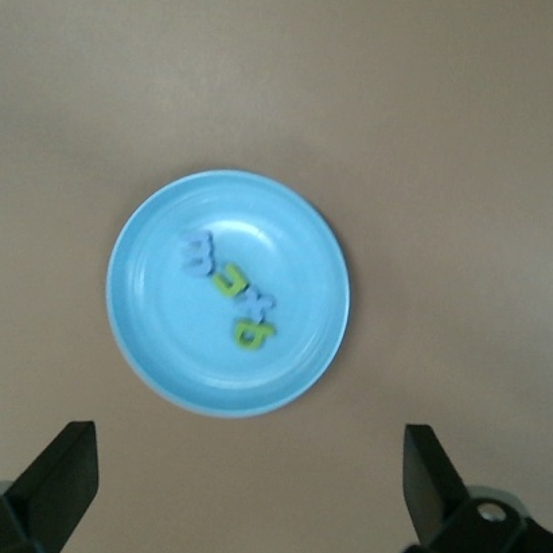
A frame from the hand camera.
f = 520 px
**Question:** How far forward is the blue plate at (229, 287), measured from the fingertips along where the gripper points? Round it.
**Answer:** 0.27 metres in the pointing direction.

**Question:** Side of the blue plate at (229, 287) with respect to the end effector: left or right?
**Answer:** My answer: left.

